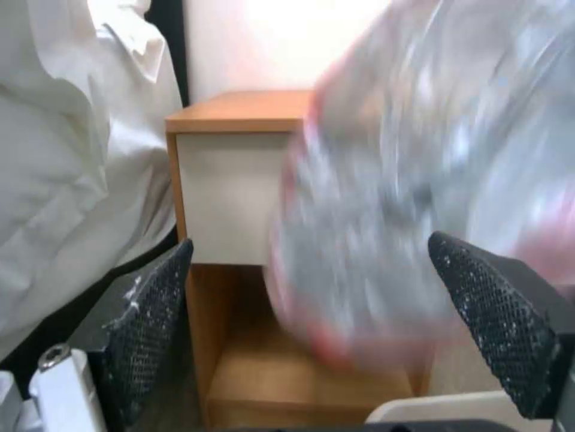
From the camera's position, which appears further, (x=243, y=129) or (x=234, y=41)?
(x=234, y=41)

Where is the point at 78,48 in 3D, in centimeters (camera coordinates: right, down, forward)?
(-15.8, -9.8, 21.7)

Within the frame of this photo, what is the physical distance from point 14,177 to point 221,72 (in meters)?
0.527

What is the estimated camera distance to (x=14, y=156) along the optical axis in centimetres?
19.5

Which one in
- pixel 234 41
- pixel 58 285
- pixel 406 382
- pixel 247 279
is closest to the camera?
pixel 58 285

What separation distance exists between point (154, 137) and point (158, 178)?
50 millimetres

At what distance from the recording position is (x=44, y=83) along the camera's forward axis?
0.194 meters

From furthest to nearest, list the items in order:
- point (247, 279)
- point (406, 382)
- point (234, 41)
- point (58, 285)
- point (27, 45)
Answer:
1. point (247, 279)
2. point (234, 41)
3. point (406, 382)
4. point (58, 285)
5. point (27, 45)

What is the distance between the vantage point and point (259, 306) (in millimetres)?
713

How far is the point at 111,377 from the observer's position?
73 millimetres

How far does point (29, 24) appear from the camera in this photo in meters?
0.171

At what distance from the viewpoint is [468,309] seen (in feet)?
0.340

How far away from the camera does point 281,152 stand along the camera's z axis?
0.388 m

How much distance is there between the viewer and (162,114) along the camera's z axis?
0.495 metres

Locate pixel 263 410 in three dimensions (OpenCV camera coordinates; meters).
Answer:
(-0.045, 0.258, 0.531)

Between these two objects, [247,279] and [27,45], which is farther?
[247,279]

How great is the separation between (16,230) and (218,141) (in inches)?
8.82

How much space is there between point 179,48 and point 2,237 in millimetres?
525

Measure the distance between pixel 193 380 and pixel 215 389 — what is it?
106 millimetres

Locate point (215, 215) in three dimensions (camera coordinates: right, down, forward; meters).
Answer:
(-0.104, -0.006, 0.421)

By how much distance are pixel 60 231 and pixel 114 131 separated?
0.582 ft

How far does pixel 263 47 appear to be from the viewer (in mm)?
647

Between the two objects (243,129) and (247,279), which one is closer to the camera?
(243,129)
